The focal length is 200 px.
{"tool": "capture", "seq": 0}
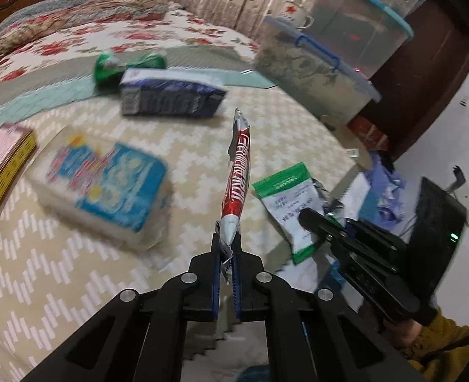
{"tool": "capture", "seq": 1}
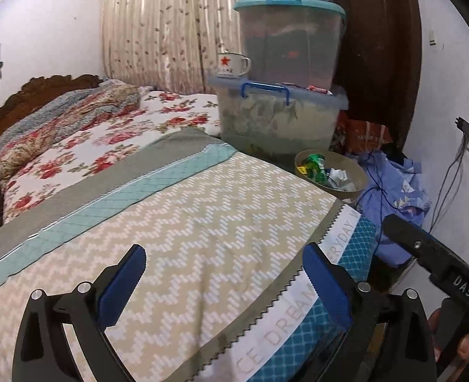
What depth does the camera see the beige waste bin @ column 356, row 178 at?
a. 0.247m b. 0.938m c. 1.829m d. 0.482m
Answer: d
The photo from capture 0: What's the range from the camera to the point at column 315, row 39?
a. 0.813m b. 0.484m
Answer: b
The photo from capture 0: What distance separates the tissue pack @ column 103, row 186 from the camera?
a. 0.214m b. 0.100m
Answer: b
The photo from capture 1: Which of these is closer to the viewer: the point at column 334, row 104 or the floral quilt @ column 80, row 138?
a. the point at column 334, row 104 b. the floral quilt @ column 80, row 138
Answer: a
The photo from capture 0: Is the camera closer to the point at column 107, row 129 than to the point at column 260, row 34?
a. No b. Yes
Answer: b
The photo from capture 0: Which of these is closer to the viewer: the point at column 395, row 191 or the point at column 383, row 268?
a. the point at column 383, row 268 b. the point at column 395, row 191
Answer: a
